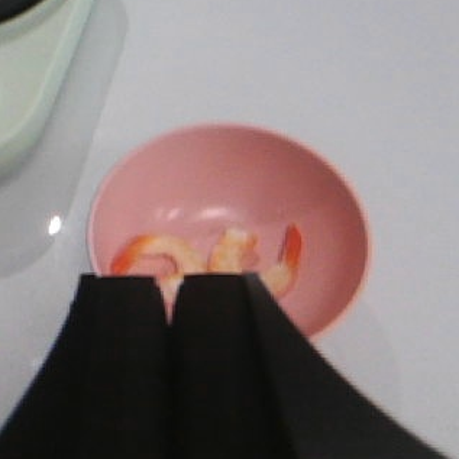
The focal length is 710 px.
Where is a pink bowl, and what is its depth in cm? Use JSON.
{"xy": [204, 180], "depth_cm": 39.6}
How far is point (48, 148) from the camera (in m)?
0.451
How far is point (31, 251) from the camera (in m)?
0.402
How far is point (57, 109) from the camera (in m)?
0.472
